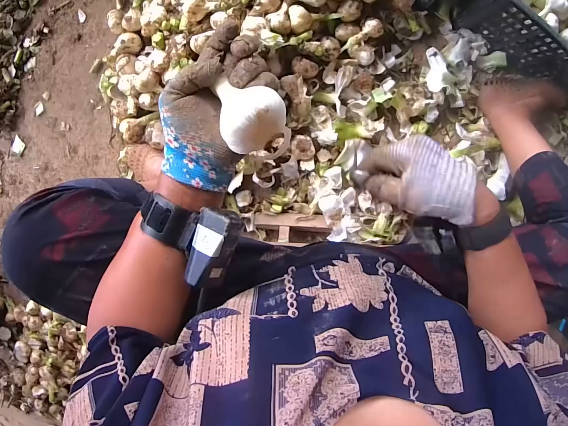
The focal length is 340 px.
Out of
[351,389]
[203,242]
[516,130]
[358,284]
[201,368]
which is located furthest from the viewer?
[516,130]

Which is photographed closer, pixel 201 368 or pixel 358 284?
pixel 201 368

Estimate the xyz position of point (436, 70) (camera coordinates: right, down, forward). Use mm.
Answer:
(299, -266, 556)

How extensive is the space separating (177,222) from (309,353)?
5.99 inches

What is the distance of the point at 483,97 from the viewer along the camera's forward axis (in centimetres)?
55.9

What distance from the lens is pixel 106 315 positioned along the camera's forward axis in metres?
0.275

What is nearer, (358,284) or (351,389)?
(351,389)

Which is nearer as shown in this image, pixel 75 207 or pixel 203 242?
pixel 203 242

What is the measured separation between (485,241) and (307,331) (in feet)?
0.615

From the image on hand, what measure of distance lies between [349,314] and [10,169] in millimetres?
946

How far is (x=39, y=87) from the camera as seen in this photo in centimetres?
63.7

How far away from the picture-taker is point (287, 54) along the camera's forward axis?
0.560m

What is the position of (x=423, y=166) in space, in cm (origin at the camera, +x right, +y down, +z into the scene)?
(12.6, -4.0, 28.2)

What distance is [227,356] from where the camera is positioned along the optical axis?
225 mm

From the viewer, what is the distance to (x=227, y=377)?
0.210m

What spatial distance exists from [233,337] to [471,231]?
0.237 m

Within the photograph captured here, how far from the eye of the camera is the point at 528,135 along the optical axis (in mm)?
491

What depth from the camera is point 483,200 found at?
27.7cm

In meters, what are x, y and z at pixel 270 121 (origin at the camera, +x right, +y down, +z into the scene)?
(-0.010, -0.068, 0.243)

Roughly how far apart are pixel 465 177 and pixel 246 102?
0.680ft

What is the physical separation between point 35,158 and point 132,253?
2.216ft

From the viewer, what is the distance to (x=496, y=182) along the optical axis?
578 millimetres

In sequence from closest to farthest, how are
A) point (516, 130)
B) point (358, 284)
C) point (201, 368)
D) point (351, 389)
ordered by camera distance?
point (351, 389) < point (201, 368) < point (358, 284) < point (516, 130)
